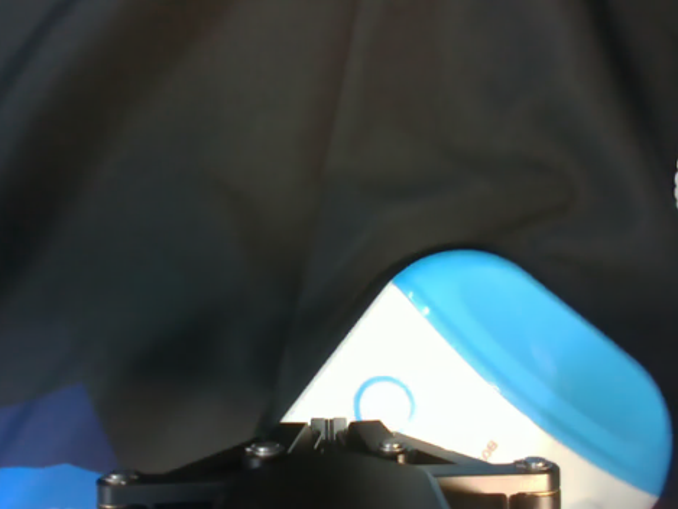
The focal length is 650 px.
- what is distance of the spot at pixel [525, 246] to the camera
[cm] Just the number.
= 30.9
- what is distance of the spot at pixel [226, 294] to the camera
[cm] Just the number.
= 29.9
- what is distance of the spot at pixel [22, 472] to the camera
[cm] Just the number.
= 28.8
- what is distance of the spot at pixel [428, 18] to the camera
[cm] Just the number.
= 30.8
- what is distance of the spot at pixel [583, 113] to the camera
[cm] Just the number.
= 30.8
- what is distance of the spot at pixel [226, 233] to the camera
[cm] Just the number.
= 29.9
